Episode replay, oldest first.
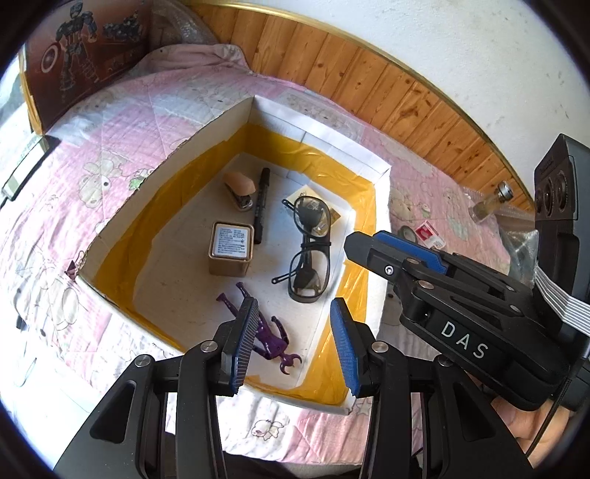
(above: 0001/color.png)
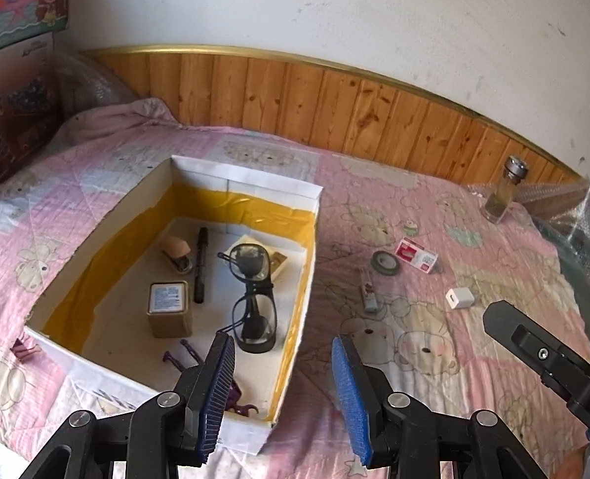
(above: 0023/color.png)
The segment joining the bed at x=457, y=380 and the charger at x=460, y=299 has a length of 13.9 centimeters.
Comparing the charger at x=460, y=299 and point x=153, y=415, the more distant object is the charger at x=460, y=299.
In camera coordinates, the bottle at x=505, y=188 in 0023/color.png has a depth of 65.1 centimeters.
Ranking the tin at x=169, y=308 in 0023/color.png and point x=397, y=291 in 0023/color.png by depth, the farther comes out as point x=397, y=291 in 0023/color.png.
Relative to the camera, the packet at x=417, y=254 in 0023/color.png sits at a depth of 48.2 centimeters.
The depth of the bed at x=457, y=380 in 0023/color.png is 33.8 centimeters.
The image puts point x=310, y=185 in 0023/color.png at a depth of 39.5 centimeters.
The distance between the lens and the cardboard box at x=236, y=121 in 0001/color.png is 26.9 centimeters.
